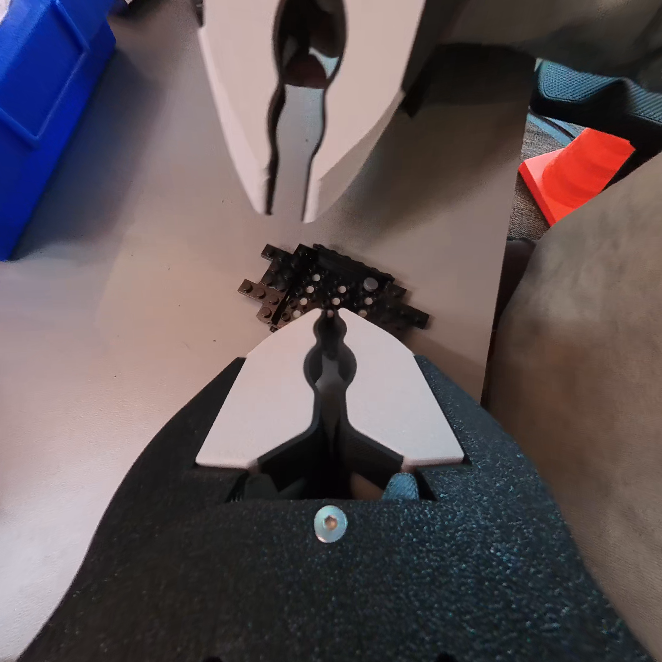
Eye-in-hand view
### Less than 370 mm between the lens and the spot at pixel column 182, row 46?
yes

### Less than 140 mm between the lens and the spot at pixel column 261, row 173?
yes

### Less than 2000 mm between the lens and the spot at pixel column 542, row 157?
yes

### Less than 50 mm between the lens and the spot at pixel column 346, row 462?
no

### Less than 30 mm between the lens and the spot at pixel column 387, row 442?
no

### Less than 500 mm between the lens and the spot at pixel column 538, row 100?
yes

